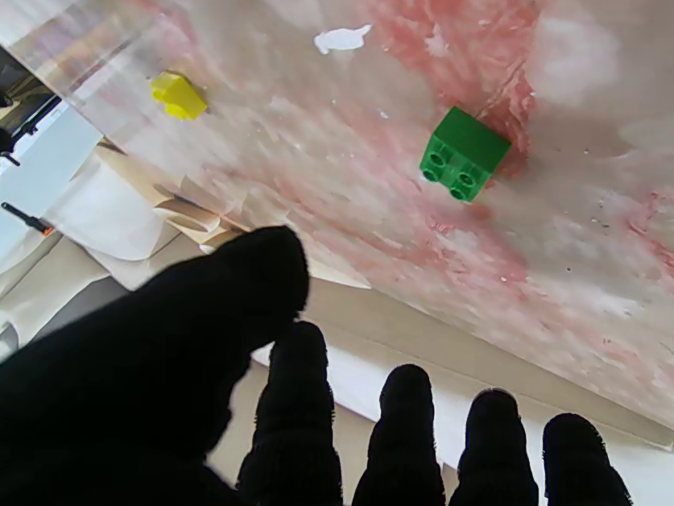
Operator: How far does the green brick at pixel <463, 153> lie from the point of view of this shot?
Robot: 188 millimetres
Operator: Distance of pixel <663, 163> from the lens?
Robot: 147 millimetres
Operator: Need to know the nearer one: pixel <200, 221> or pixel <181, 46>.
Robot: pixel <181, 46>
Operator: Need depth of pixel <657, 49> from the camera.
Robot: 121 millimetres
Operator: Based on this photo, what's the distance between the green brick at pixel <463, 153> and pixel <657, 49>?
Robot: 78 millimetres
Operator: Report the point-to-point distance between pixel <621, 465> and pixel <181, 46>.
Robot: 459 millimetres
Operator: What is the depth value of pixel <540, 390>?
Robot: 391 millimetres
